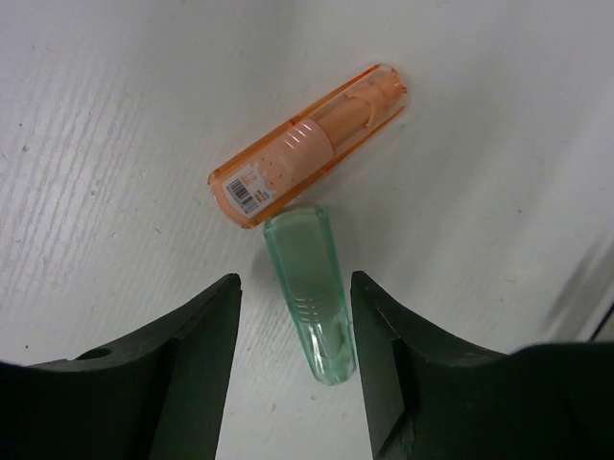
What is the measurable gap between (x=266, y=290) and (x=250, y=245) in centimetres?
2.2

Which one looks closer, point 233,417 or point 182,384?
point 182,384

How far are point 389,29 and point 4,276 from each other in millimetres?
184

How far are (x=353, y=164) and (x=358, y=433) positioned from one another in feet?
0.447

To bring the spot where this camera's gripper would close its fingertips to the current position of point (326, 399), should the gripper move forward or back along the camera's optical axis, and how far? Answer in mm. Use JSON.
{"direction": "forward", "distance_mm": 36}

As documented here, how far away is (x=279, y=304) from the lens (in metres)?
0.169

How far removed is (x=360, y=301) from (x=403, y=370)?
0.180 ft

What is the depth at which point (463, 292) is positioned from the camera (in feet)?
0.580

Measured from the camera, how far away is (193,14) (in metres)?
0.136

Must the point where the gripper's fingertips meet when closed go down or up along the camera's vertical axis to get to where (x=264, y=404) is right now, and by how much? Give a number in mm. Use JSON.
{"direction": "down", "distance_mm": 64}

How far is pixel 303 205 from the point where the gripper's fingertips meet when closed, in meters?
0.031

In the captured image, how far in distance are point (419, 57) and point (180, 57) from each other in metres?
0.091

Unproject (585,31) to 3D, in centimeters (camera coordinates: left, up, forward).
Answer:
(-11.1, 8.1, 15.1)

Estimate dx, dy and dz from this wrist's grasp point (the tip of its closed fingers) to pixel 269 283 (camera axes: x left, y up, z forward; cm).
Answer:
(1.2, -0.3, 1.7)

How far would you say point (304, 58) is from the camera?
5.64 inches

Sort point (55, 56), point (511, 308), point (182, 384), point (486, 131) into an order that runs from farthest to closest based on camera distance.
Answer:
point (511, 308)
point (486, 131)
point (55, 56)
point (182, 384)

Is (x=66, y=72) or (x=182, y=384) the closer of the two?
(x=182, y=384)

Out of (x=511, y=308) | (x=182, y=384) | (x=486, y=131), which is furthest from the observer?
(x=511, y=308)

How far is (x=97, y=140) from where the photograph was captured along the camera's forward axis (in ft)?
0.472

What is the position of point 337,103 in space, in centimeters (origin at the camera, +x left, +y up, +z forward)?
(-1.0, 4.7, 13.9)

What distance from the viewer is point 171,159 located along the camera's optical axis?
0.149 m

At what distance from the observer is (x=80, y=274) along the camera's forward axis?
0.157m

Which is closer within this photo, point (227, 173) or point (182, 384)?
point (182, 384)

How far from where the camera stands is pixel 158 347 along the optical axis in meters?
0.077

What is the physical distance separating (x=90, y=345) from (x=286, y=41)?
15.2 cm

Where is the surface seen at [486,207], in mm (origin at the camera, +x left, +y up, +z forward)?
(-79, 11, 167)

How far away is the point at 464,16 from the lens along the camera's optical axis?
0.145 metres
